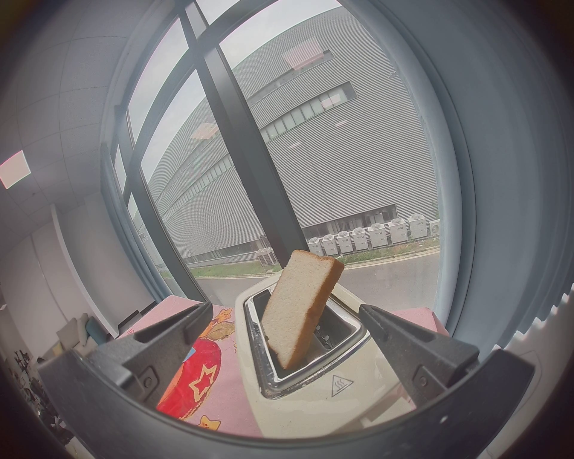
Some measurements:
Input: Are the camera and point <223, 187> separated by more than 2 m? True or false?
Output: False.
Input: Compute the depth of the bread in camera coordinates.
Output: Around 0.116 m.
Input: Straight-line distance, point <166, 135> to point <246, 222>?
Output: Around 0.888 m.
